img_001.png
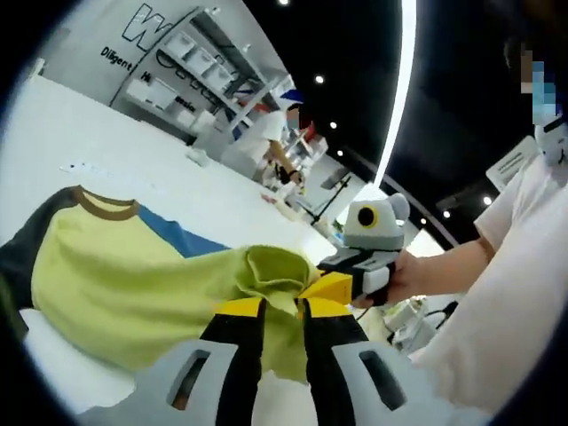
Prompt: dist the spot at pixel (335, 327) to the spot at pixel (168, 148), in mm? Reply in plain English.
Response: About 879 millimetres.

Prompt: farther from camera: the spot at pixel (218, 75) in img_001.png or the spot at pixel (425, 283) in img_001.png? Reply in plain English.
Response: The spot at pixel (218, 75) in img_001.png, by depth.

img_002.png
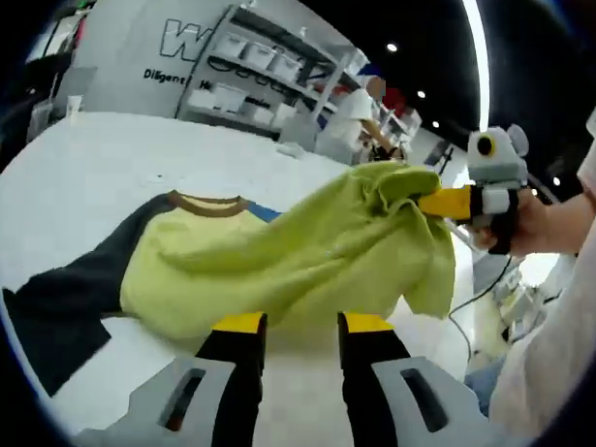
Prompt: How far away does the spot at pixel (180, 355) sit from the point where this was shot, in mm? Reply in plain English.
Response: Depth: 123 millimetres.

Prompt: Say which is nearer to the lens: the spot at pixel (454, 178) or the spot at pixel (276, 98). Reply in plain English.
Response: The nearer one is the spot at pixel (276, 98).

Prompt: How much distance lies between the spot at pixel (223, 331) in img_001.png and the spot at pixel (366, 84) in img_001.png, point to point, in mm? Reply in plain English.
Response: It's about 3451 millimetres.

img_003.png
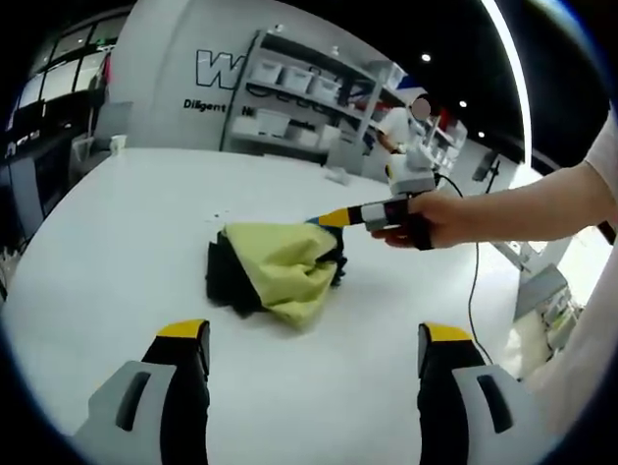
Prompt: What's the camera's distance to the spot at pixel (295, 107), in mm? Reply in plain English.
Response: About 2401 millimetres from the camera.

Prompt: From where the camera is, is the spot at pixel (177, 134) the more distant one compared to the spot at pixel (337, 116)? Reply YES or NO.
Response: NO

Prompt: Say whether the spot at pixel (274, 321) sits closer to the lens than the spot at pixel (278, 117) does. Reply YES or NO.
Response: YES

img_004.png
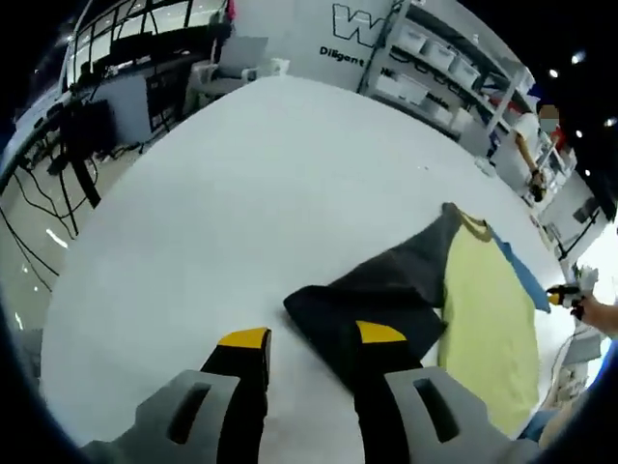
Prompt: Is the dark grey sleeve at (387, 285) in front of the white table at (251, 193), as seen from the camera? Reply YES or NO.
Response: YES

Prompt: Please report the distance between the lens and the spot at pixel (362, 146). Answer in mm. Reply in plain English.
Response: 352 millimetres or so.

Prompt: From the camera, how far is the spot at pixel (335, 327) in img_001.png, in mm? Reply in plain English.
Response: It's 73 millimetres away.

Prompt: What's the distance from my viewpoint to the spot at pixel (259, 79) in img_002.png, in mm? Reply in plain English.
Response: 2185 millimetres.

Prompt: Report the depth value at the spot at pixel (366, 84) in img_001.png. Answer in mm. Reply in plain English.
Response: About 2399 millimetres.

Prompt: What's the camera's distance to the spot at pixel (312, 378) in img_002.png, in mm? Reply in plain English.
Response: Close to 155 millimetres.

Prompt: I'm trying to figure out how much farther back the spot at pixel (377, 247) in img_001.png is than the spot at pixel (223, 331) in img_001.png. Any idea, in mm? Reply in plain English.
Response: It's 145 millimetres deeper.

